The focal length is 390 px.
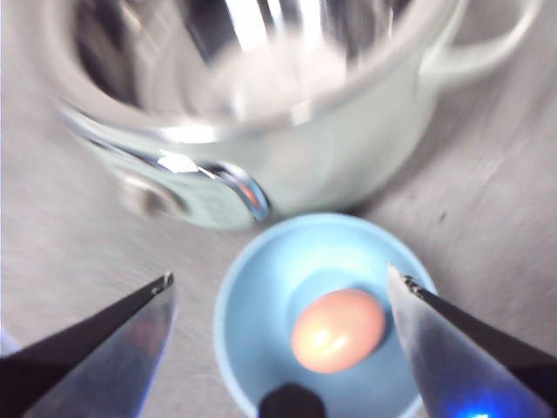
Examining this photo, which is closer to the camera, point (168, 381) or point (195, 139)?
point (195, 139)

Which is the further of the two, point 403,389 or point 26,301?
point 26,301

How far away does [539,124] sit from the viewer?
29.1cm

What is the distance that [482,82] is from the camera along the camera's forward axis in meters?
0.31

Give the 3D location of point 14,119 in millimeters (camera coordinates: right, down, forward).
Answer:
(-261, -85, 379)

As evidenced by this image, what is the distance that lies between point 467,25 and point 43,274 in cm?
40.2

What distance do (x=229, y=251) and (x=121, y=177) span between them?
0.344 ft

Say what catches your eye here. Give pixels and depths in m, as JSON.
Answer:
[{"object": "egg", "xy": [339, 330], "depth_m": 0.222}, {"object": "blue bowl", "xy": [253, 287], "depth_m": 0.240}]

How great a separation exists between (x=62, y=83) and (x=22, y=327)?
20.3cm

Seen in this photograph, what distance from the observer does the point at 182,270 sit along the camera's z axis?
29.4cm

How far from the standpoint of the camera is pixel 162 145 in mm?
180

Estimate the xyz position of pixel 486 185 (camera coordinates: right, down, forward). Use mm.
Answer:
(143, -16, 281)

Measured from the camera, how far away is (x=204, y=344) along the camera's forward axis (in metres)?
0.27

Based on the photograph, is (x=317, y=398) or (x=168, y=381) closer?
(x=317, y=398)

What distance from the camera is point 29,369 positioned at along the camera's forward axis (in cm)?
5.8

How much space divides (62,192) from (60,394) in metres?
0.32

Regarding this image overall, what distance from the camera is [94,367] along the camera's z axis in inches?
2.91

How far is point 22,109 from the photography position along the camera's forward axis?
382 millimetres
